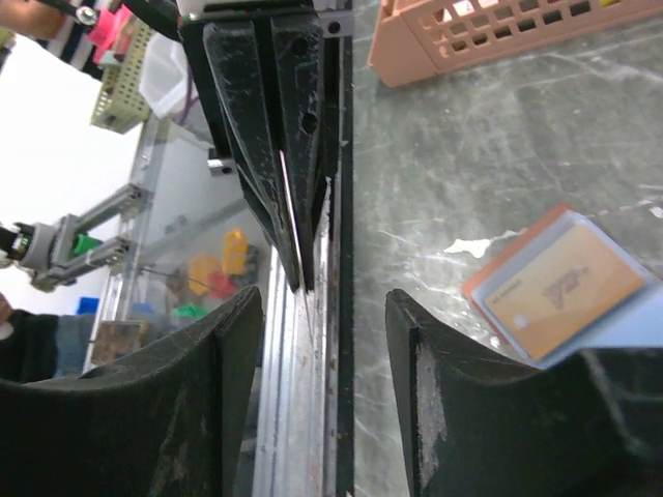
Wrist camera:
**Between the point at 428,339 and the tan card holder seen at 480,278, which is further from where the shot was taken?**
the tan card holder seen at 480,278

**Give the depth of the point at 313,307 relative to the camera.**
approximately 44.0 cm

**How much distance lies between the tan card holder seen at 480,278 and the point at 75,222, point to point?**
approximately 97.3 cm

**Note to self: check how much farther the point at 75,222 is from the camera than the point at 296,326.**
approximately 50.9 cm

